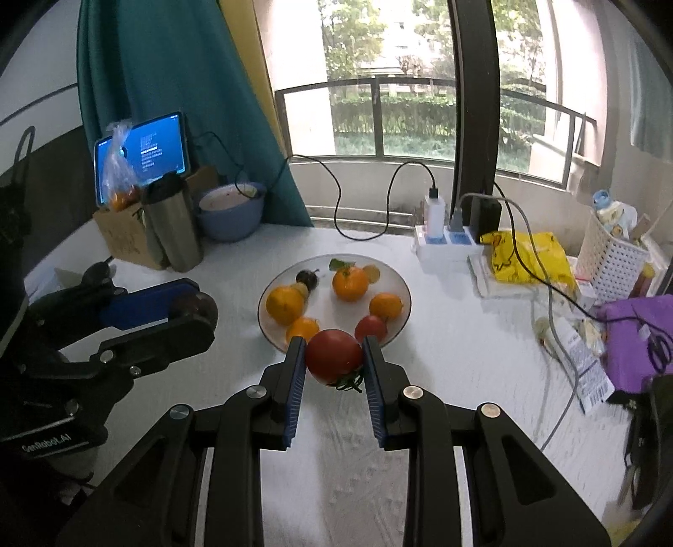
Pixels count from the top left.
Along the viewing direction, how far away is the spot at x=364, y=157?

It's about 181.2 centimetres away.

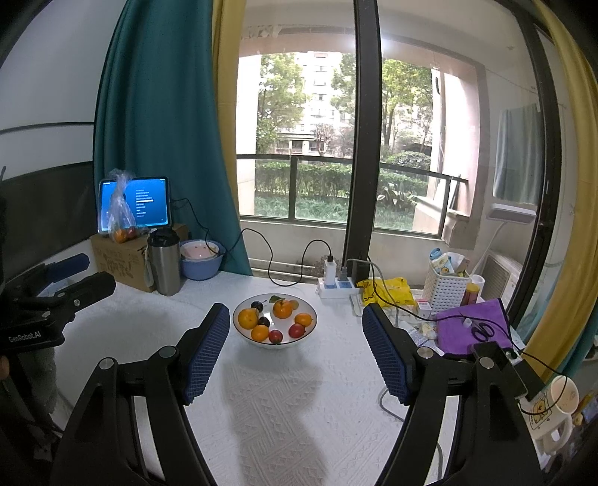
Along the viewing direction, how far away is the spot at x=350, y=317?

It's about 51.4 centimetres away.

